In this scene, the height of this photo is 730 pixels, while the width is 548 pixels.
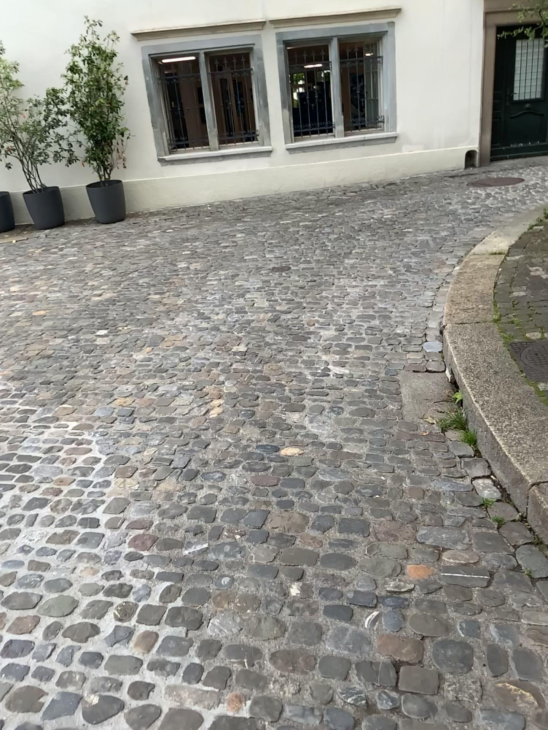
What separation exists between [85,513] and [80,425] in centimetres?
83

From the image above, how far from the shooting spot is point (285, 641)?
70.9 inches

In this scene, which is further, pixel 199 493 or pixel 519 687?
pixel 199 493

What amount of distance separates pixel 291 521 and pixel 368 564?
0.38m

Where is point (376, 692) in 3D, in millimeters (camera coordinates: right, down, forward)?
(277, 896, 1618)

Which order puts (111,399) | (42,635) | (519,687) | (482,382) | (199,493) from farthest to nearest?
(111,399) → (482,382) → (199,493) → (42,635) → (519,687)

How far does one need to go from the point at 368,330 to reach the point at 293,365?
2.13 ft

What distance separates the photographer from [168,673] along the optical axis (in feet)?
5.71

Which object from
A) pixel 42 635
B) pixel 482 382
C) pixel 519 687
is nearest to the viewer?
pixel 519 687

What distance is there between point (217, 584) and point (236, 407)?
4.26 ft

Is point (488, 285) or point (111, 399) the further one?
point (488, 285)

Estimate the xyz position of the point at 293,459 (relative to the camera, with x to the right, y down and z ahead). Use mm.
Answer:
(97, 466, 2768)

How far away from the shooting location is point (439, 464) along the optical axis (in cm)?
265

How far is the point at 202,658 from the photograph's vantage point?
5.82ft

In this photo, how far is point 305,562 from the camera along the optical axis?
2.12 m

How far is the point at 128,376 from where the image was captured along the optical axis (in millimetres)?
3756

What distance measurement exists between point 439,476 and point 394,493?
239 mm

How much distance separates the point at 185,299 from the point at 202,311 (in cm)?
37

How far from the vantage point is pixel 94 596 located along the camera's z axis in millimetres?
2066

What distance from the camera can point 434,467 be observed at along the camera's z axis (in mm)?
2635

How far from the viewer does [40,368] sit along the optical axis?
4.08m

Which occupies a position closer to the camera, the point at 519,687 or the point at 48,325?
the point at 519,687

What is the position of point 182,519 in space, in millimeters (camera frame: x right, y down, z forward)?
(-358, 644, 2412)
